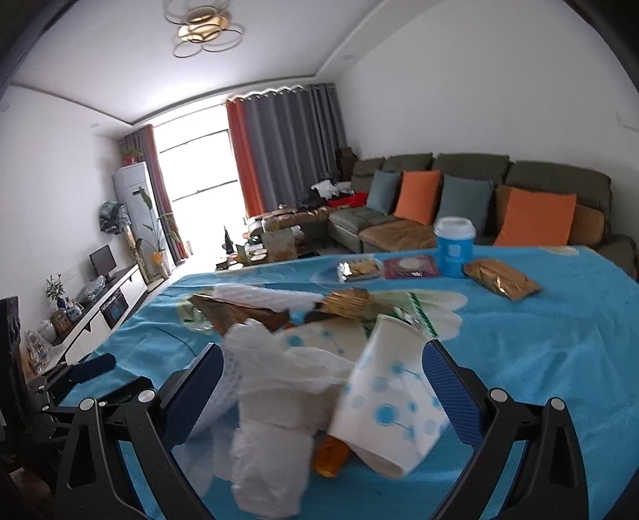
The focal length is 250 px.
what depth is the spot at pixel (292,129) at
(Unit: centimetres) 324.3 cm
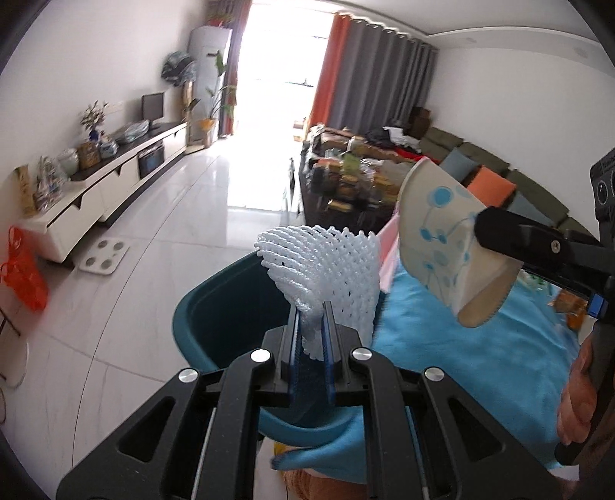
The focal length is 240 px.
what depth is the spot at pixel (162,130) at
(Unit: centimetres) 172.5 cm
